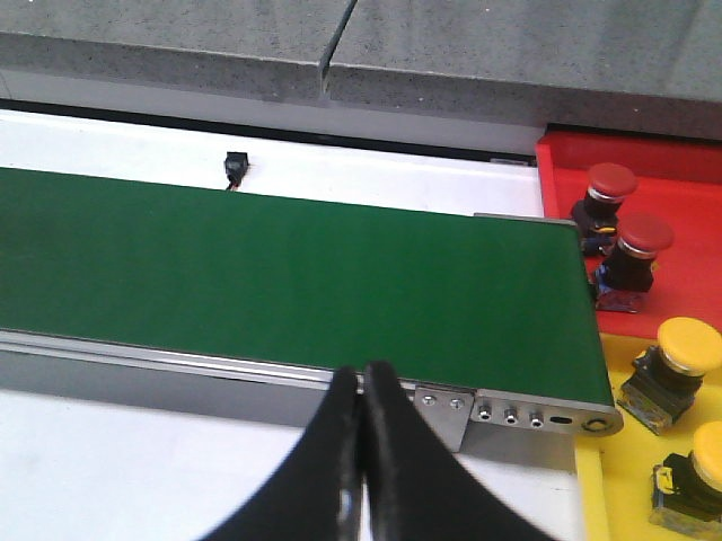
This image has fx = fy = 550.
Input: camera to the red tray seen at (677, 186) longer than camera to point (582, 262)?
Output: yes
Input: Do you think the small black plug seen at (234, 169) or the yellow tray seen at (644, 450) is closer to the camera?
Output: The yellow tray is in front.
Input: Distance from camera: which is greater, point (140, 322) or point (482, 163)?
Output: Point (482, 163) is the more distant one.
Input: Work out how far point (641, 70) is from the camera's viewpoint.
Output: Maybe 0.523 m.
